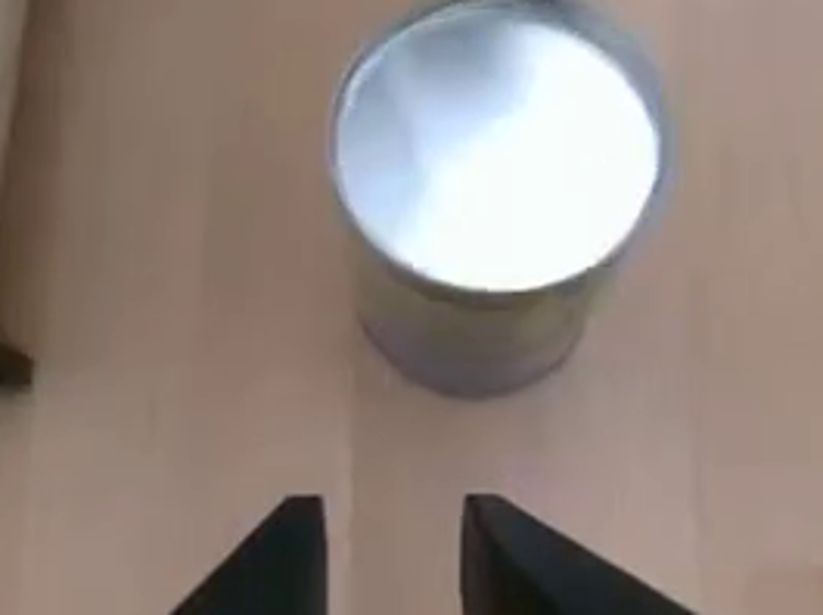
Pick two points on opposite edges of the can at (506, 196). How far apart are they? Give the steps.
Actual size ≈ 6.3 cm
Edges: (335, 97), (617, 261)
Size in pixels = √((617 − 335)² + (261 − 97)²) = 326 px
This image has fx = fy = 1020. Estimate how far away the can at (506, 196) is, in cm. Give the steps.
Distance = focal length × actual size / size in pixels = 1020 × 6.3 / 326 = 19.7 cm
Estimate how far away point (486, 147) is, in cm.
19.6
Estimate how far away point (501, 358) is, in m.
0.24
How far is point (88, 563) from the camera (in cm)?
28.6
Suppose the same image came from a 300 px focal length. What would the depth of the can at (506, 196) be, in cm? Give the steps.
Distance = focal length × actual size / size in pixels = 300 × 6.3 / 326 = 5.8 cm
